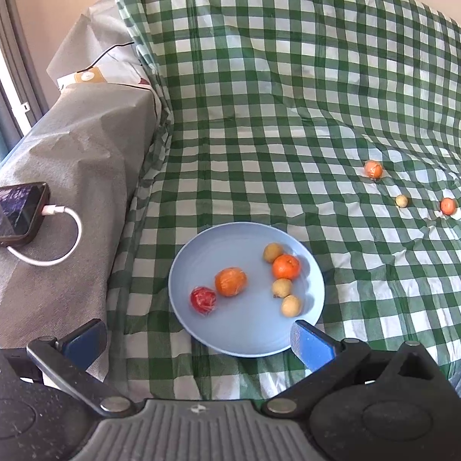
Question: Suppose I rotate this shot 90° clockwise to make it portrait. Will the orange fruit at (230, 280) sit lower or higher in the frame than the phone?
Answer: lower

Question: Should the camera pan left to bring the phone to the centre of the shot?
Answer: yes

